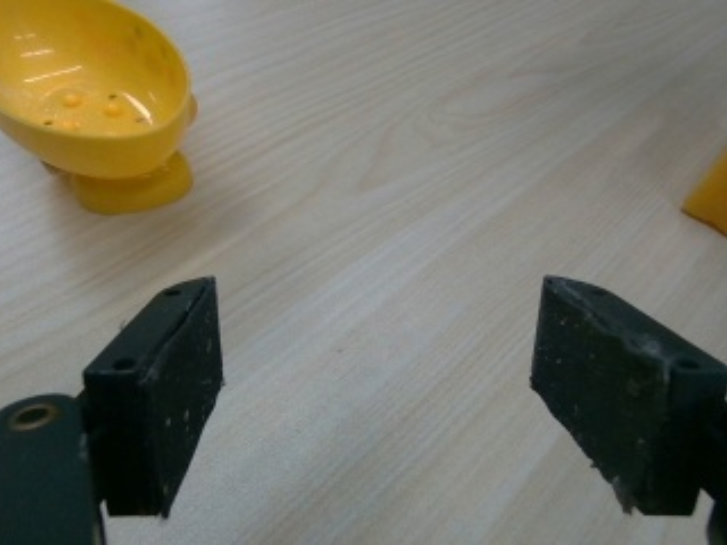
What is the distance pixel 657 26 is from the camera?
0.43 meters

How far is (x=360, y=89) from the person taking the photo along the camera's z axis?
0.994 ft

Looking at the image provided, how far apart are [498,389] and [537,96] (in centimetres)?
21.9

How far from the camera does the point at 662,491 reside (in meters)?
0.07

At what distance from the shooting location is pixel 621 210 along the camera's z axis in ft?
0.87

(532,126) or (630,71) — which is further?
(630,71)

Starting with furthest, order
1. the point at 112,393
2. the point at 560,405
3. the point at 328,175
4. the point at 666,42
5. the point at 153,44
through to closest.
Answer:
1. the point at 666,42
2. the point at 328,175
3. the point at 153,44
4. the point at 560,405
5. the point at 112,393

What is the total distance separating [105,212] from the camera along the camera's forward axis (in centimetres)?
21.2

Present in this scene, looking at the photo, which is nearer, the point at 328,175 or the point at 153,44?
the point at 153,44

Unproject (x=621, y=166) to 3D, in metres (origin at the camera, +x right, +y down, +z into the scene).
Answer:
(0.147, -0.061, 0.289)

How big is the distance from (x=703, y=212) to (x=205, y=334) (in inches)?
10.68

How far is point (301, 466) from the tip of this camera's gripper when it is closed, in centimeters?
7.7

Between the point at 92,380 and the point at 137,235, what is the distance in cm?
16.0

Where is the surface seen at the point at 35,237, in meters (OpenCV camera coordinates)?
(-0.139, -0.015, 0.200)

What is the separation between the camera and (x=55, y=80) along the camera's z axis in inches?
8.53

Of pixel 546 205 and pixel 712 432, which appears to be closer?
pixel 712 432

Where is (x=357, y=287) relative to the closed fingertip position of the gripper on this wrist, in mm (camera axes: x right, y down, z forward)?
(-6, -1, 95)

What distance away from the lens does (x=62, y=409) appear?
6.4 cm

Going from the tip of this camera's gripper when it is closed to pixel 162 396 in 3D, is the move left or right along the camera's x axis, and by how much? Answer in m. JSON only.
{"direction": "left", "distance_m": 0.033}

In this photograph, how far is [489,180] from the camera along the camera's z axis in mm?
265

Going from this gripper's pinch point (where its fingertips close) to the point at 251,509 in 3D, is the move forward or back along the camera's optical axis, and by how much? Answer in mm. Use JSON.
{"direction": "forward", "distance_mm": 36}

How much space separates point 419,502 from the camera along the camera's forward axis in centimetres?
15.9

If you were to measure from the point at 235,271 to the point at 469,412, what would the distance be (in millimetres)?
108

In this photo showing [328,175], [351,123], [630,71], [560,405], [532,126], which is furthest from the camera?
[630,71]

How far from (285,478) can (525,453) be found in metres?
0.08

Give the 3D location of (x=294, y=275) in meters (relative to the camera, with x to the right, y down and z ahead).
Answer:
(-0.030, 0.001, 0.208)

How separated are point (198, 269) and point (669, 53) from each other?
400 mm
